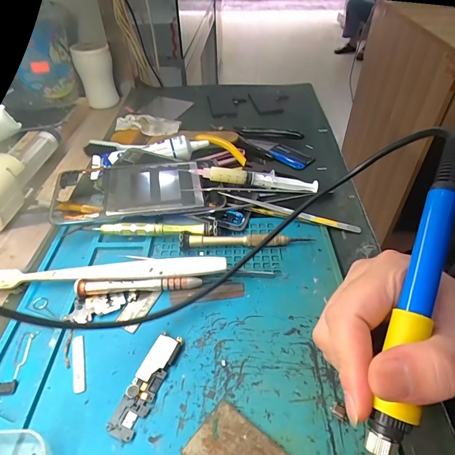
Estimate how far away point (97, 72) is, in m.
0.48
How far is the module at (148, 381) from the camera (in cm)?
20.6
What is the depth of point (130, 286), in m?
0.24
